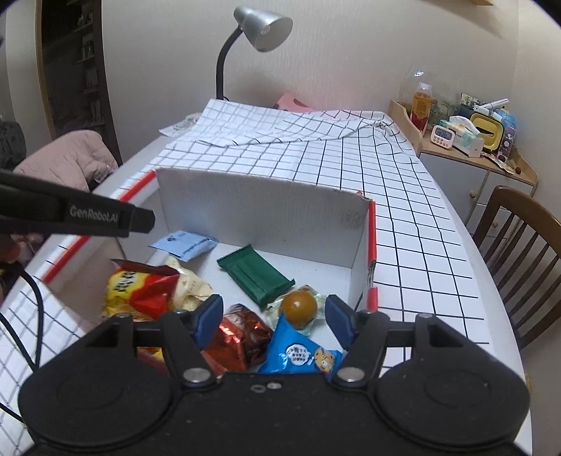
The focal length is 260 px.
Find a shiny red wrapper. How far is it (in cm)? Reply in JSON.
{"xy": [242, 334], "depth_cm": 19.7}
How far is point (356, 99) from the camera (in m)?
0.88
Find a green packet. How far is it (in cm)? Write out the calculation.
Position in the image: (254, 275)
Endpoints: (240, 287), (267, 261)
Size in the image = sqrt((267 - 240)^2 + (287 - 261)^2) = 37 px
Physical size ≈ 4.7 cm
Distance from the camera = focal length * physical size / size in the image = 260 * 4.7 / 37 = 33.0 cm
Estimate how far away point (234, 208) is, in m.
0.32
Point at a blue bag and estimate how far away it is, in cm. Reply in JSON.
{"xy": [298, 354], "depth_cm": 19.7}
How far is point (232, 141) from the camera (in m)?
0.64
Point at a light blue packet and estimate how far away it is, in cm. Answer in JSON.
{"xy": [184, 243], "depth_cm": 31.3}
